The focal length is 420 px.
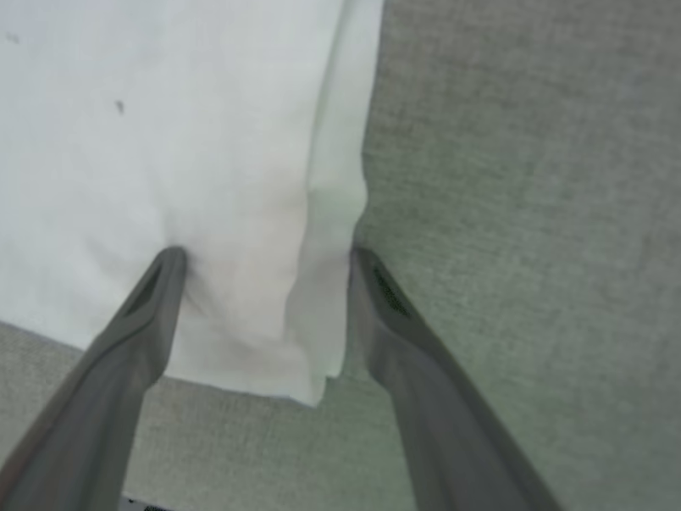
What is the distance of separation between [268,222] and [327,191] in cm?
1.7

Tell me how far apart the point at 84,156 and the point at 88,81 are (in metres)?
0.020

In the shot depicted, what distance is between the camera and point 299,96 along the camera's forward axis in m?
0.095

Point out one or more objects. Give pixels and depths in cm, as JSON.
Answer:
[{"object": "garment", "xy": [101, 105], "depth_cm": 9.8}]

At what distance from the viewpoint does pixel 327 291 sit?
0.385ft

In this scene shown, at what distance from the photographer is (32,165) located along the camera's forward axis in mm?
101

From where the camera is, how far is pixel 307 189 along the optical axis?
0.103 metres

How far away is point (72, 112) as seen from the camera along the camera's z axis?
0.098 m

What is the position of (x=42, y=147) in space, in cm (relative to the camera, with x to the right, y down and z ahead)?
(-8.2, -3.0, 10.0)

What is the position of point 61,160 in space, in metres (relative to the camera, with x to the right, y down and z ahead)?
(-0.077, -0.026, 0.101)

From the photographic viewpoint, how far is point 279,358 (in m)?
0.118

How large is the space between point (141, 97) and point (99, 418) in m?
0.078

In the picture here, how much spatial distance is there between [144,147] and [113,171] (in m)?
0.012

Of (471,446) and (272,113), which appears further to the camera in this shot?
(272,113)

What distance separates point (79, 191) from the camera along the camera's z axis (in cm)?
10.4

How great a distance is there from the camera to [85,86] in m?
0.097

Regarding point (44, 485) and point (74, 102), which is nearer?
point (44, 485)

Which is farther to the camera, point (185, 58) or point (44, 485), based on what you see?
point (185, 58)
